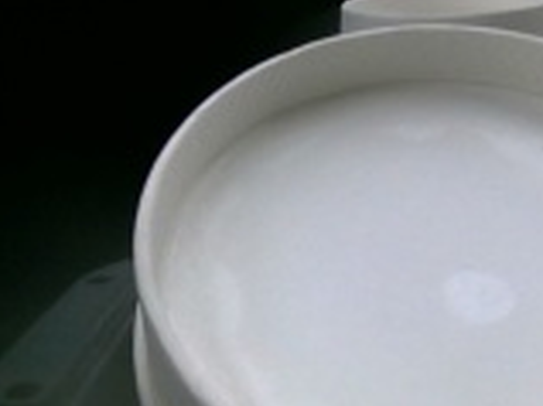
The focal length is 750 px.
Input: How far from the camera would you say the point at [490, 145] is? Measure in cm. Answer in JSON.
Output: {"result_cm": 9.0}
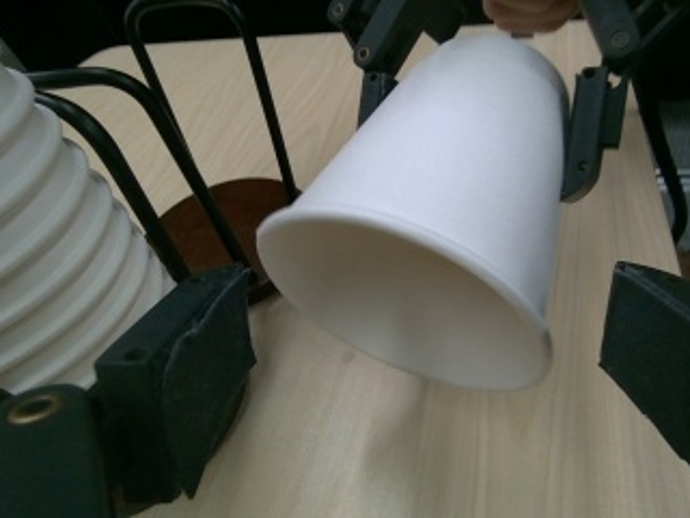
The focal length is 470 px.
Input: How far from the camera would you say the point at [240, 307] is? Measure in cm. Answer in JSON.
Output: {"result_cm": 9.3}
